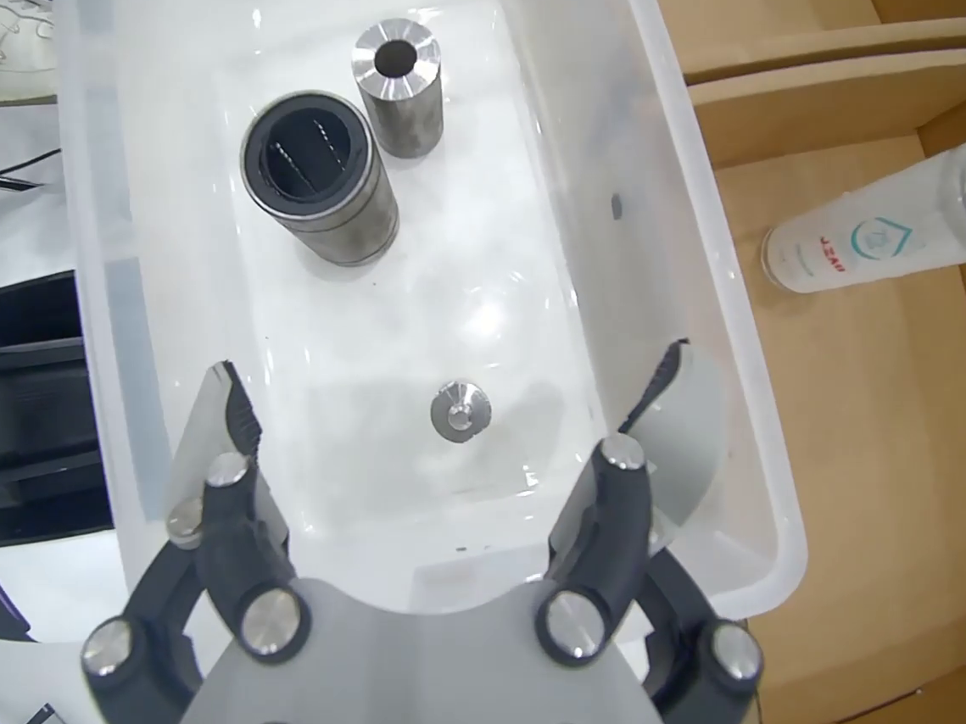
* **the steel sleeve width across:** 3 centimetres.
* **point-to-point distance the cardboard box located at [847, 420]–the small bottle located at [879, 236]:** 11 centimetres.
